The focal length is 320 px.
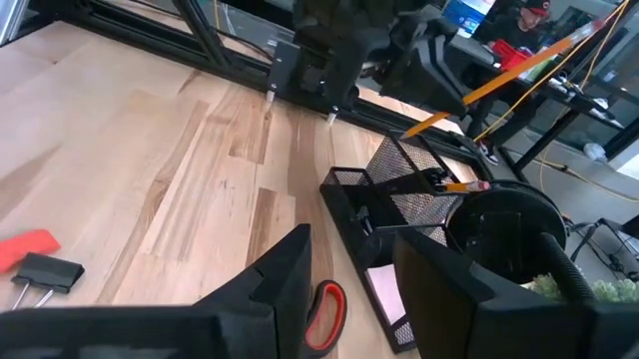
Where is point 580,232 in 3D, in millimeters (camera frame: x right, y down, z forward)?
(2004, 421, 2521)

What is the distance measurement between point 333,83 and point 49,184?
0.259 metres

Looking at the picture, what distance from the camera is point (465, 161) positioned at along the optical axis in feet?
2.060

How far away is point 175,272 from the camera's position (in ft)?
0.841

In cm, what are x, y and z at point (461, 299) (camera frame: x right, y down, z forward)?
(2.6, 2.3, 6.2)

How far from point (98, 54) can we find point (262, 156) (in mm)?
257

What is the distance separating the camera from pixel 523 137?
3401 mm

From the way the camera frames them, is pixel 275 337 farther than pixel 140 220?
No

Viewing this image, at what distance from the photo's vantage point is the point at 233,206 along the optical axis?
1.076 ft

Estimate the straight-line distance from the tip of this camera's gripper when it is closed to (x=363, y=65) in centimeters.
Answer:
21.3

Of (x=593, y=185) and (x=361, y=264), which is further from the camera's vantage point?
(x=593, y=185)

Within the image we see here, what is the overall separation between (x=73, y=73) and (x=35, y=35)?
0.273 ft

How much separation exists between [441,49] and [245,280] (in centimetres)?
31.0

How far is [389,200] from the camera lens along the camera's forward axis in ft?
1.210

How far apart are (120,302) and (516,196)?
36.9 centimetres

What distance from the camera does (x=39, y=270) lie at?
21.1 cm

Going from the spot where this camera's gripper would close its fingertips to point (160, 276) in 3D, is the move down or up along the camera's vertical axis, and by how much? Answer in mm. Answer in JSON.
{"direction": "down", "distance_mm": 57}

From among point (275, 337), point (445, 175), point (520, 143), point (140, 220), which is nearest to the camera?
point (275, 337)

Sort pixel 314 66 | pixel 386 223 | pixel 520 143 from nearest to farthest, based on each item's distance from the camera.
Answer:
pixel 386 223
pixel 314 66
pixel 520 143

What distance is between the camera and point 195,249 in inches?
10.92

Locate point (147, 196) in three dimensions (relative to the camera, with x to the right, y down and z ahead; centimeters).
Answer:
(-16.5, 1.6, 29.6)

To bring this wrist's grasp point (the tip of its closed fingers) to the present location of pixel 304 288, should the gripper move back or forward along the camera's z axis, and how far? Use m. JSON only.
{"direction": "back", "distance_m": 0.022}

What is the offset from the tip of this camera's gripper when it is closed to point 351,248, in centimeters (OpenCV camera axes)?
(1.6, 5.4, 22.8)

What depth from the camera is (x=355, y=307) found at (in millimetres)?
300

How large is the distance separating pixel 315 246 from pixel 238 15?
0.603 metres

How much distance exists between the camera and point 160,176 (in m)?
0.319

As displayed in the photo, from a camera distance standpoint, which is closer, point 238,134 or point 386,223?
point 386,223
